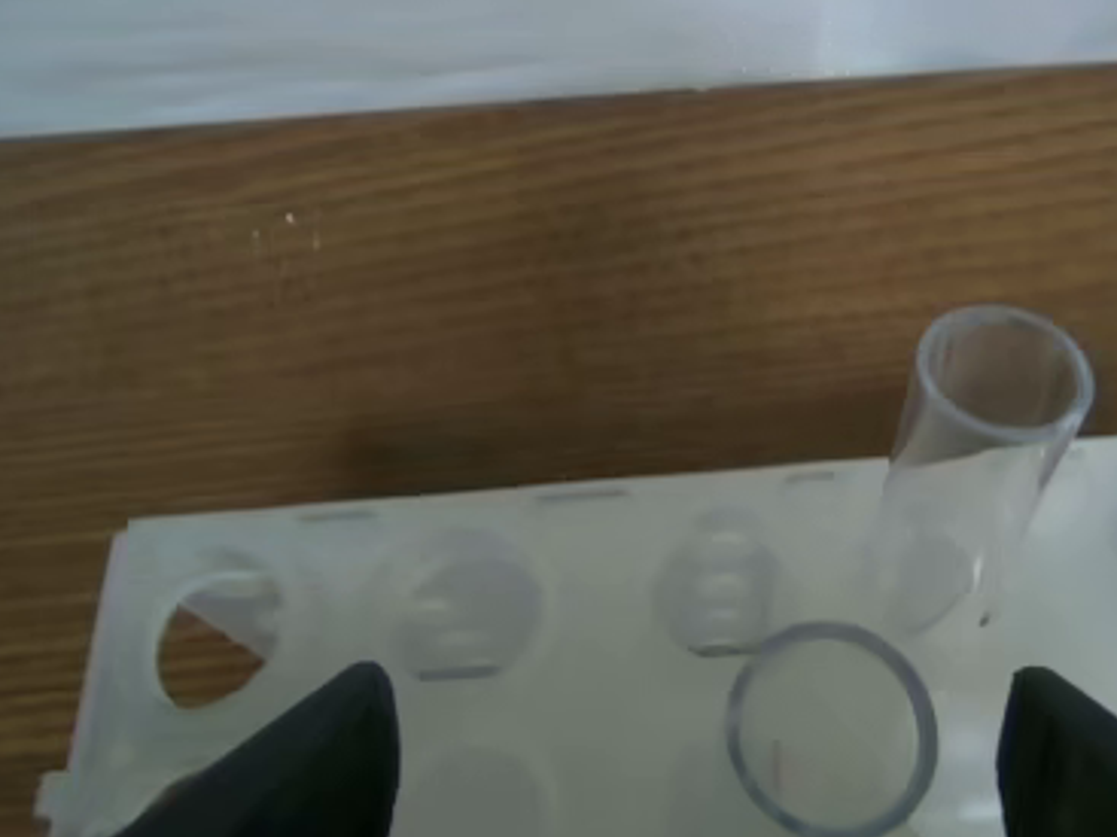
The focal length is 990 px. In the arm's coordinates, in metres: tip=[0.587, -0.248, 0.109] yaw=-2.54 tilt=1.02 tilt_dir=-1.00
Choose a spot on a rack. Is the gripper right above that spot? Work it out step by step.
Rack: at (595, 701)
Where the gripper would land: (693, 760)
Offset right in the picture: about -0.011 m
Offset up in the picture: about 0.005 m
Picture right, in the arm's axes = (cos(yaw), sin(yaw)) = (cos(-2.54), sin(-2.54)) = (-0.824, -0.566)
Picture up, in the arm's axes = (-sin(yaw), cos(yaw)) = (0.566, -0.824)
Move = offset right * picture right + offset up * picture up = -0.011 * (-0.824, -0.566) + 0.005 * (0.566, -0.824) = (0.012, 0.002) m
Goal = tip + move = (0.587, -0.248) + (0.012, 0.002) = (0.599, -0.246) m
Length of the move = sqrt(0.012^2 + 0.002^2) = 0.012 m
Lined up (within 0.02 m)? 0.012 < 0.02, so yes
